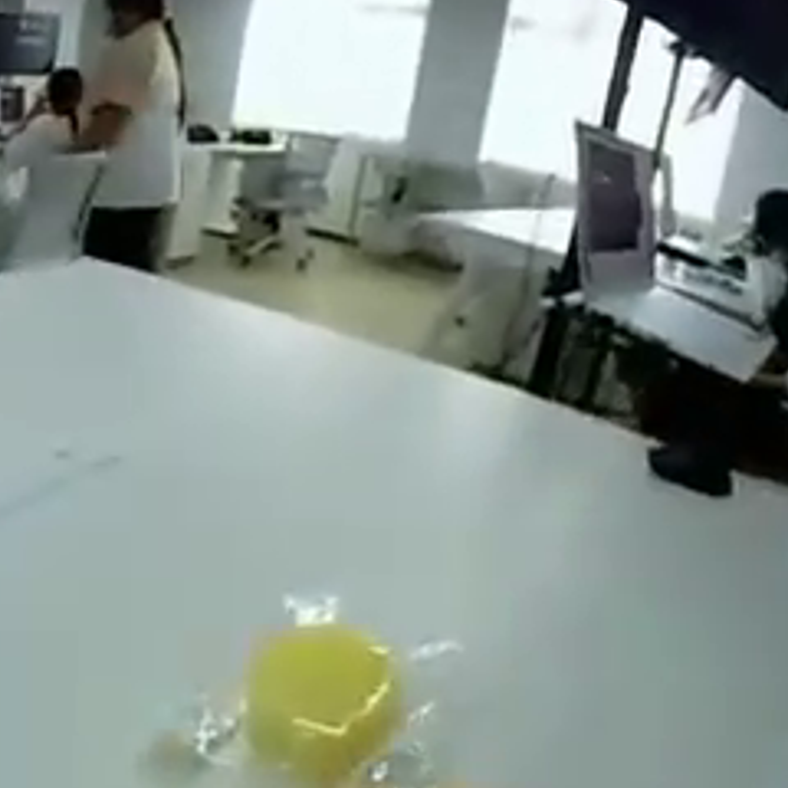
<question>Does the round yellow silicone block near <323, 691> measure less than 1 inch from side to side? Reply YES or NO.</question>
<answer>NO</answer>
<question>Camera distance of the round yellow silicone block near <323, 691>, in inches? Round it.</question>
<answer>13</answer>
